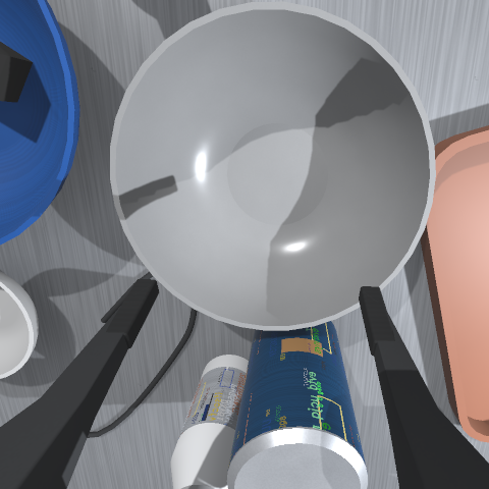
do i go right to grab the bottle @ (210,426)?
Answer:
No
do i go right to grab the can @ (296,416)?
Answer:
Yes
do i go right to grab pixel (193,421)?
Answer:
No
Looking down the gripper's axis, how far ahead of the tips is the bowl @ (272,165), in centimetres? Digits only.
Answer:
10.8
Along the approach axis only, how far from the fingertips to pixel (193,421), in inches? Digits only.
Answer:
0.5
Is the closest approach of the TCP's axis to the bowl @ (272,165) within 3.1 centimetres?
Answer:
Yes
